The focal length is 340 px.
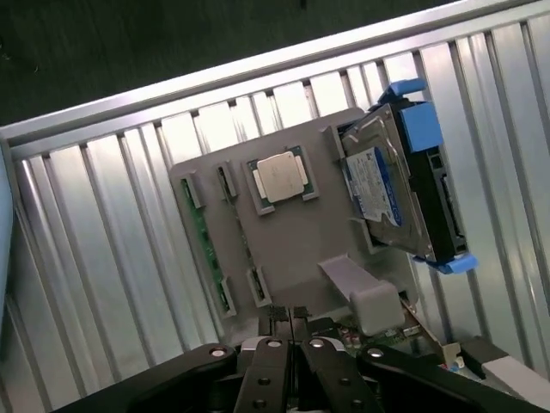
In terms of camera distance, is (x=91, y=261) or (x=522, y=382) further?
(x=91, y=261)

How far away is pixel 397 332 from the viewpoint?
0.948ft

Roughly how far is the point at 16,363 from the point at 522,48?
0.633m

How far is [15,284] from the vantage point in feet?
1.147

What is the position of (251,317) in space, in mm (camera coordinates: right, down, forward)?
(-24, 111, 349)

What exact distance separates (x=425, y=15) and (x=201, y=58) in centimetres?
97.2

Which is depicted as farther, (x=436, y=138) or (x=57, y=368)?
(x=57, y=368)

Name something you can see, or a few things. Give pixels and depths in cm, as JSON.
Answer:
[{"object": "outer ram stick", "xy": [204, 237], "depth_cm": 32.8}]

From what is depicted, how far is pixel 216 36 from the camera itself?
1.171 m

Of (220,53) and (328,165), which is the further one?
(220,53)

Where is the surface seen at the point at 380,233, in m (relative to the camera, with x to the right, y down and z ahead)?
(0.090, 0.020, 0.289)

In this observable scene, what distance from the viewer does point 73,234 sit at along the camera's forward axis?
35.0 centimetres

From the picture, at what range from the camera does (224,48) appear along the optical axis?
3.847 feet

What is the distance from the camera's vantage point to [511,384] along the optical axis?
279 millimetres

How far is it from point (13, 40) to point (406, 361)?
1.552 meters

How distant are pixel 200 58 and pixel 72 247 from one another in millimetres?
999

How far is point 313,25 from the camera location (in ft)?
3.881

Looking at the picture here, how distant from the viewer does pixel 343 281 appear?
27.8cm
